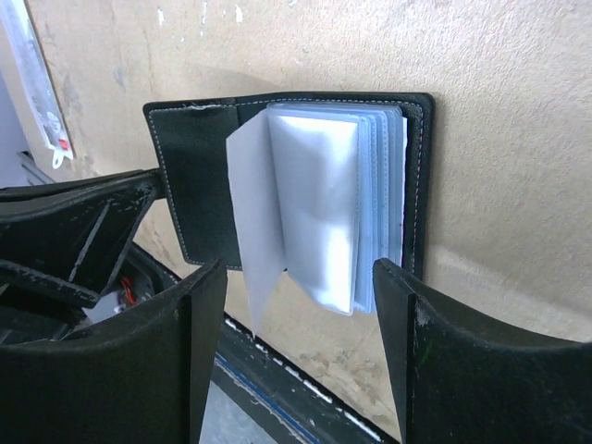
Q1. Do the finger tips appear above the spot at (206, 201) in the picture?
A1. no

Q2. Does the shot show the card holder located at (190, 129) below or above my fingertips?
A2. above

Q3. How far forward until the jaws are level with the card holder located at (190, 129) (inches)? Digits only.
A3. 3.1

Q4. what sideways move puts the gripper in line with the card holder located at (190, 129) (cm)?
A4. left 5.8

